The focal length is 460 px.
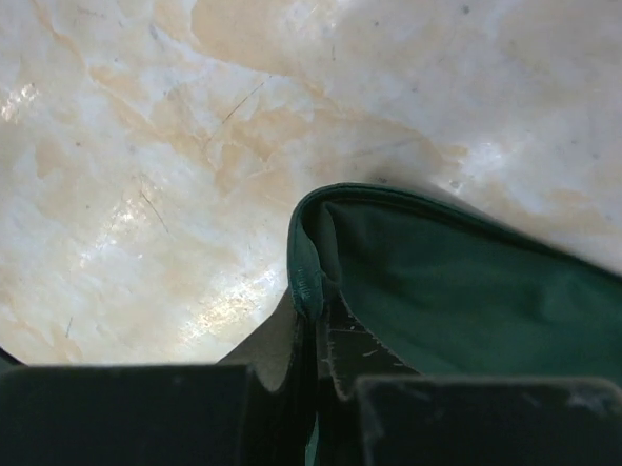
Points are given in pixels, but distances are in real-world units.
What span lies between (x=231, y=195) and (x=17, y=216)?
0.105 meters

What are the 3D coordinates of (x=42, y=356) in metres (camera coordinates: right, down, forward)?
(-0.155, 0.071, 0.262)

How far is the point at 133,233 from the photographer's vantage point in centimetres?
19.3

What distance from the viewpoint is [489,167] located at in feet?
0.476

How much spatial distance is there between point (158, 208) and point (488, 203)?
125 mm

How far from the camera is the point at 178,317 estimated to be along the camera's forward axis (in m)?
0.218

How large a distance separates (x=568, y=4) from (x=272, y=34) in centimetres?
8.1

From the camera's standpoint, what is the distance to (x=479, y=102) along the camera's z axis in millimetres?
134

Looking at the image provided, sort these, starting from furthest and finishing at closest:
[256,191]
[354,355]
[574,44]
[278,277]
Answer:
1. [278,277]
2. [256,191]
3. [574,44]
4. [354,355]

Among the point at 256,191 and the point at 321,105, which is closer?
the point at 321,105

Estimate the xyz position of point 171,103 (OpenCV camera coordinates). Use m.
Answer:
(-0.048, -0.044, 0.155)

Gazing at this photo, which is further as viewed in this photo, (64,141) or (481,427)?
(64,141)

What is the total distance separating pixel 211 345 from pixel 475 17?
0.590 ft

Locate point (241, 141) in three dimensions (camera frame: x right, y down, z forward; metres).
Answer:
(-0.024, -0.032, 0.158)

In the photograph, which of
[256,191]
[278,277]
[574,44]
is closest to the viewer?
[574,44]

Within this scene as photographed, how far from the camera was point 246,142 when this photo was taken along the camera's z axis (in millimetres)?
158

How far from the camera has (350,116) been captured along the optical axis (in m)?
0.145

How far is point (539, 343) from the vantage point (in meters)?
0.175

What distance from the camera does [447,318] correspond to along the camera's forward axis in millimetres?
177

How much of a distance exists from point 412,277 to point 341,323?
0.244 ft

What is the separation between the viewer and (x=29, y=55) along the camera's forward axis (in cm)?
15.5

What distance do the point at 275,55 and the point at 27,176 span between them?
0.121 metres

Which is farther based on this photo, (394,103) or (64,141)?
(64,141)
